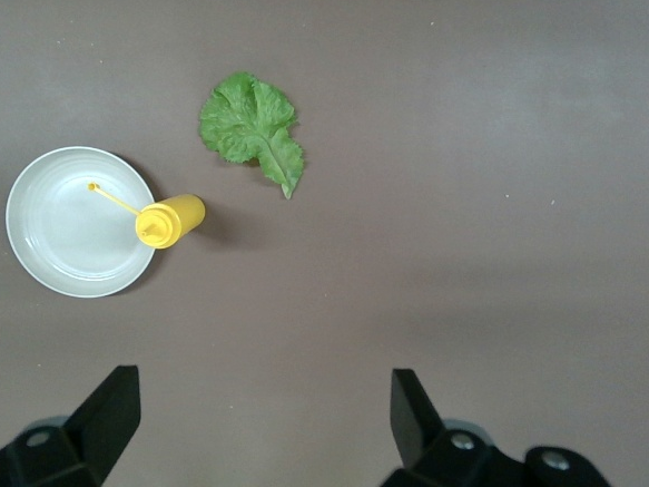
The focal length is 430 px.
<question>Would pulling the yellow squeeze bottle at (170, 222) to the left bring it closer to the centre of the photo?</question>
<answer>no</answer>
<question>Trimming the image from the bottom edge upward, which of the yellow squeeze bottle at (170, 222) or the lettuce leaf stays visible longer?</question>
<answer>the lettuce leaf</answer>
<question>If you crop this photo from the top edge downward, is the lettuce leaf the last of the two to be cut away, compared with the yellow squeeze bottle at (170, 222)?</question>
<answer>no</answer>
